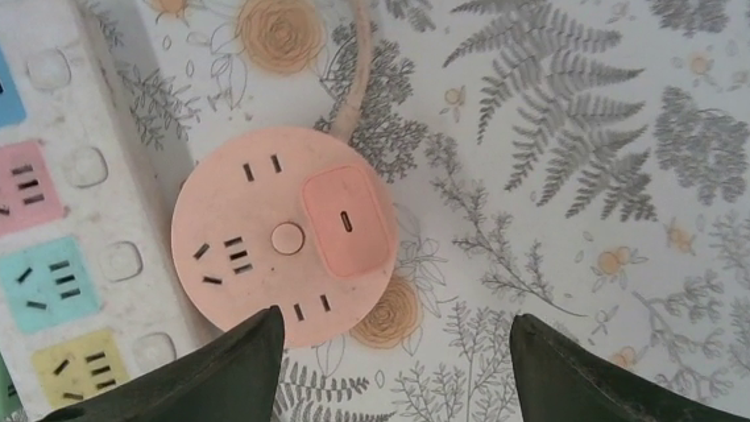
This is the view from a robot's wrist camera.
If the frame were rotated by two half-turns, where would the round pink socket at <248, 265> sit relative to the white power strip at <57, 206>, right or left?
right

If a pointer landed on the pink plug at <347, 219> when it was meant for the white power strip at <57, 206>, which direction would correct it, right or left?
left

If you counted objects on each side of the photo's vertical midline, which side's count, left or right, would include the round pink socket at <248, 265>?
left

